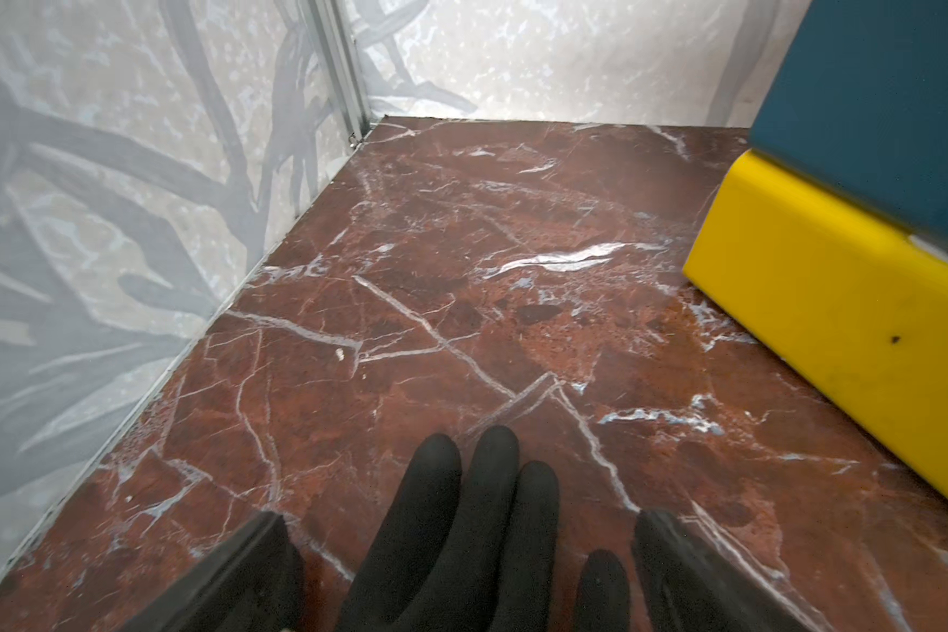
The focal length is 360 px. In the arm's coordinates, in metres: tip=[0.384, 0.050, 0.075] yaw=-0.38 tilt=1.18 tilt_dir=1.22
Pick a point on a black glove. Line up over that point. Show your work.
Black glove: at (481, 506)
Going straight down, the gripper lands at: (471, 563)
Error right in the picture ≈ 0.005 m
Error up in the picture ≈ 0.018 m
Picture right, in the arm's axes = (cos(yaw), sin(yaw)) = (cos(-0.38), sin(-0.38)) = (0.929, -0.371)
Picture up, in the arm's axes = (-sin(yaw), cos(yaw)) = (0.371, 0.929)
Move = error right × picture right + error up × picture up = 0.005 × (0.929, -0.371) + 0.018 × (0.371, 0.929) = (0.011, 0.015) m
Goal = tip + move = (0.384, 0.050) + (0.011, 0.015) = (0.395, 0.065) m
Length of the move = √(0.011² + 0.015²) = 0.019 m
Lined up before the move (within 0.02 m)? 0.019 < 0.02, so yes
